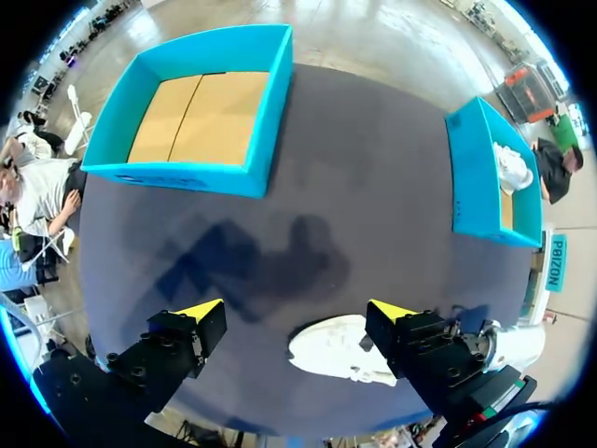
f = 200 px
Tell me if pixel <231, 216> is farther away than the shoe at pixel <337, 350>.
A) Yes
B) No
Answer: A) Yes
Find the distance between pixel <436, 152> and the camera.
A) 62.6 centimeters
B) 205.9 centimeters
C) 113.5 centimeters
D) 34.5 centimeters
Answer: D) 34.5 centimeters
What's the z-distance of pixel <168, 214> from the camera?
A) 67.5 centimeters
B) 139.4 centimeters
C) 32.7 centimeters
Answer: C) 32.7 centimeters
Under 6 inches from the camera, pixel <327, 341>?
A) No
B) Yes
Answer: A) No
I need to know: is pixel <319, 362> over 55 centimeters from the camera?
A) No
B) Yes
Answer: A) No
